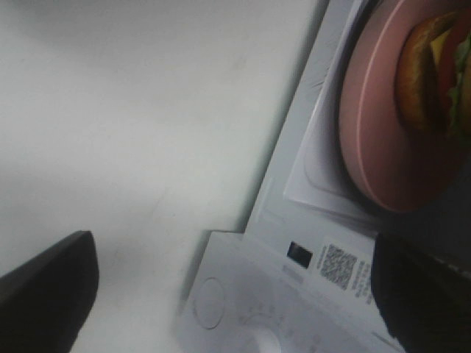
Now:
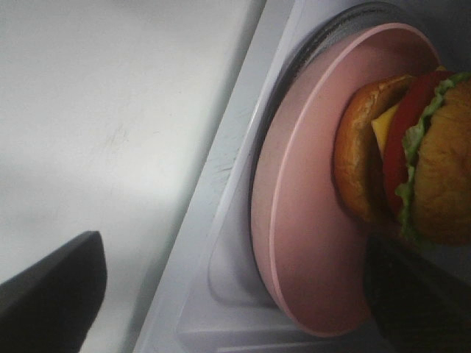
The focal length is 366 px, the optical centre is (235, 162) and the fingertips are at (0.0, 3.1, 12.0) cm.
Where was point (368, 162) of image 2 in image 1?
[424, 78]
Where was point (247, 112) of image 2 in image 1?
[334, 42]
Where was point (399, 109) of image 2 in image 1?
[452, 32]
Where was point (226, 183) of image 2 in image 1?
[318, 94]
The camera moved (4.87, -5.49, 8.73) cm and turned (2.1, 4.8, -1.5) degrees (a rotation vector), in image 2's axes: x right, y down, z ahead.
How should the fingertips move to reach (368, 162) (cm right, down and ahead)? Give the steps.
Match in image 1: (424, 78)
Lens distortion: small
Without the rotation = (424, 78) rotated by (-2.1, -4.8, 1.5) degrees = (387, 99)
Disparity in y = 99 - 162 = -63 px
Pixels from centre = 99 - 162 = -63 px
Depth = (focal length · move down - pixels from centre · move ahead) / disparity = (366 · (-5.49) - (-63) · 8.73) / (-63) = (-2009.34 - (-549.99)) / (-63) = -1459.35 / (-63) = 23.2 cm
Right of the camera = (x - centre x) · depth / focal length = (368 - 235) · 23.2 / 366 = 8.4 cm
Down from the camera = (y - centre y) · depth / focal length = (162 - 162) · 23.2 / 366 = 0.0 cm
Offset = (right, down, depth) - fingertips = (8.4, 0.0, 23.2) - (0.0, 3.1, 12.0) = (8.4, -3.1, 11.2) cm
If I closed now, would that point be between the fingertips? no
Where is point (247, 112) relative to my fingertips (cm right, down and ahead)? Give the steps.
Match in image 1: (334, 42)
Lens distortion: small
Without the rotation = (334, 42) rotated by (-2.1, -4.8, 1.5) degrees = (304, 61)
Disparity in x = 304 - 247 = 57 px
Pixels from centre = 304 - 235 = 69 px
Depth = (focal length · move right - pixels from centre · move ahead) / disparity = (366 · 4.87 - 69 · 8.73) / 57 = (1782.42 - 602.37) / 57 = 1180.05 / 57 = 20.7 cm
Right of the camera = (x - centre x) · depth / focal length = (247 - 235) · 20.7 / 366 = 0.7 cm
Down from the camera = (y - centre y) · depth / focal length = (112 - 162) · 20.7 / 366 = -2.8 cm
Offset = (right, down, depth) - fingertips = (0.7, -2.8, 20.7) - (0.0, 3.1, 12.0) = (0.7, -5.9, 8.7) cm
If I closed now, would that point be between the fingertips? no
